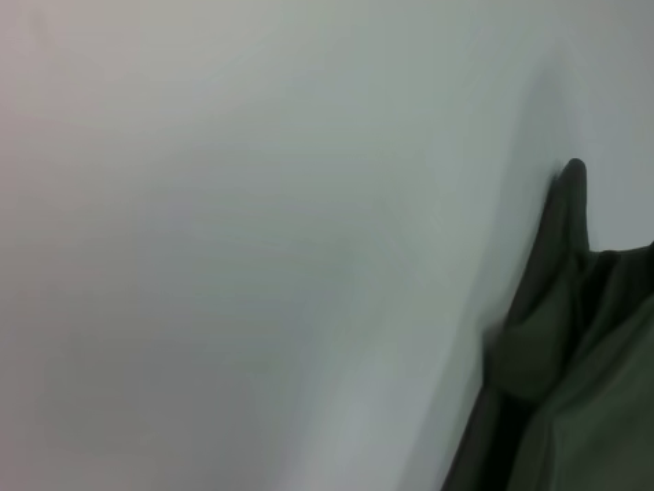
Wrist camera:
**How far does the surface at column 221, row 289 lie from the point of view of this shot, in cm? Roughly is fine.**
14 centimeters

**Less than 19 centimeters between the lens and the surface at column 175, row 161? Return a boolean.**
true

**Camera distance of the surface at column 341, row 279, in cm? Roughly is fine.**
18 centimeters

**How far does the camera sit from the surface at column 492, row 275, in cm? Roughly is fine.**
26 centimeters

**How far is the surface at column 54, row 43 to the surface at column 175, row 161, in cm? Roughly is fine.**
3 centimeters

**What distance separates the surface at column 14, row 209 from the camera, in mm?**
109 millimeters

